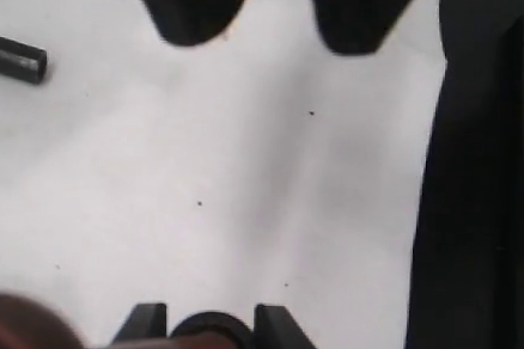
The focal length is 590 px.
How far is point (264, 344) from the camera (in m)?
0.100
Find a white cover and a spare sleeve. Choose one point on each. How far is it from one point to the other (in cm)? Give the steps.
White cover: pixel (64, 191), depth ≈ 26.7 cm
Spare sleeve: pixel (8, 54), depth ≈ 27.6 cm
Gap across the image ≈ 6.9 cm
Depth gap = 27.6 − 26.7 = 0.9 cm
Distance = √(gap across the image² + depth gap²) = √(6.9² + 0.9²) = 7.0 cm
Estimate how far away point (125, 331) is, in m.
0.102
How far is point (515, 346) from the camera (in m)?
0.284
